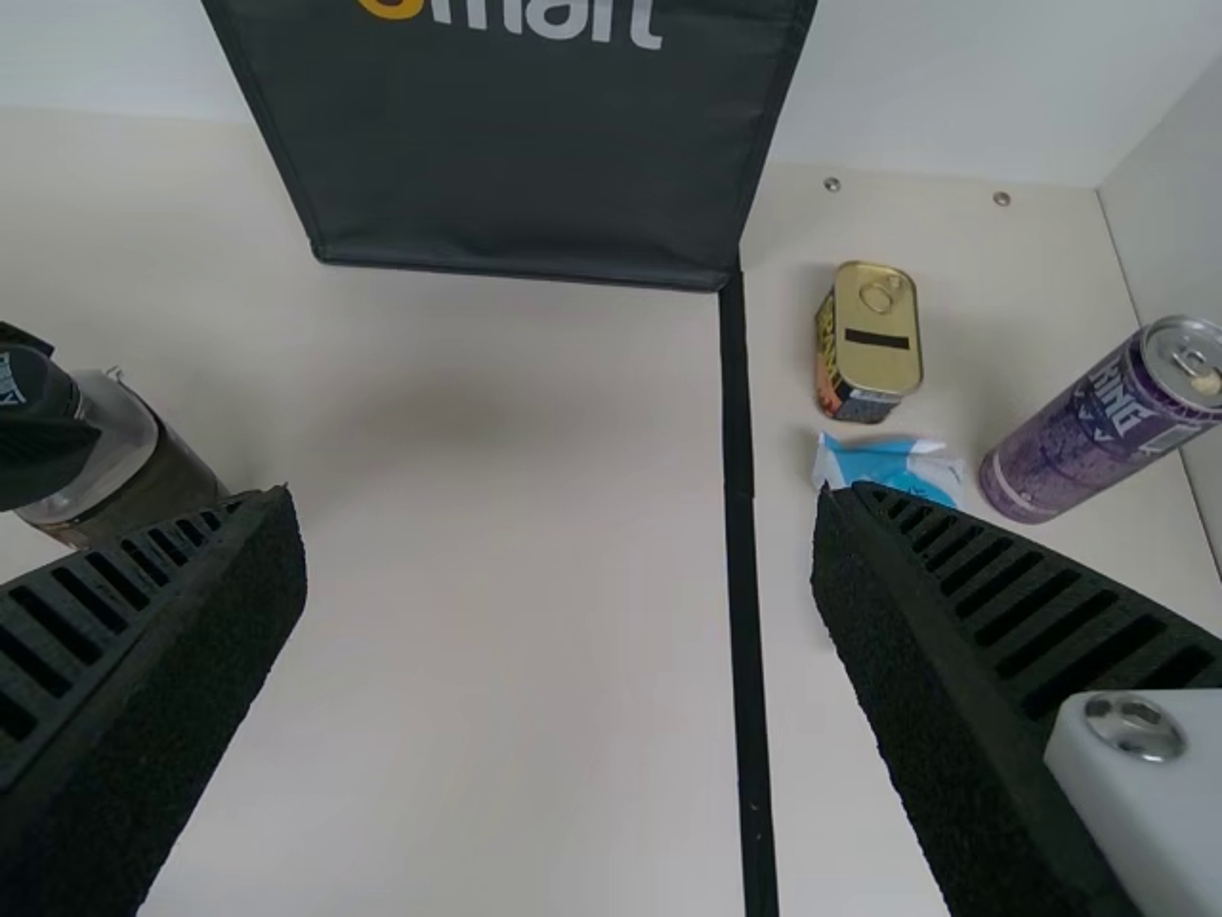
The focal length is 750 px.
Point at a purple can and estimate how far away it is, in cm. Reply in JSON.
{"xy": [1152, 396], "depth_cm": 35.3}
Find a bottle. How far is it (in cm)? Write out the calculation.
Pixel: (96, 469)
Edge pixels: (59, 539), (125, 382)
Apparent span = sqrt((125 - 59)^2 + (539 - 382)^2) = 170 px
True span ≈ 7.3 cm
Distance from the camera = focal length * true span / apparent span = 750 * 7.3 / 170 = 32.2 cm
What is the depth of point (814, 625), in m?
0.44
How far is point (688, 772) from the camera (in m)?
0.40
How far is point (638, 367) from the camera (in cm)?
50.7
